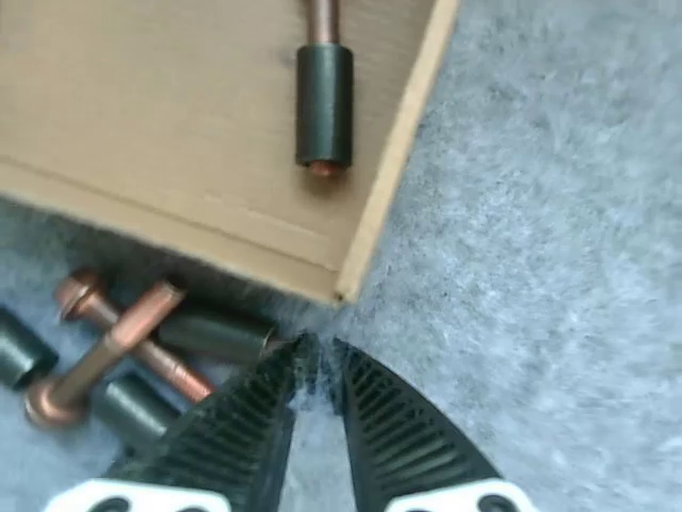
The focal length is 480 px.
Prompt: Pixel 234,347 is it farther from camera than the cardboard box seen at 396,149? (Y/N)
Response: Y

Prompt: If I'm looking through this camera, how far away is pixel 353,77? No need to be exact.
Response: 14 centimeters

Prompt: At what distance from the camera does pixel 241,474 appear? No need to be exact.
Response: 8 centimeters

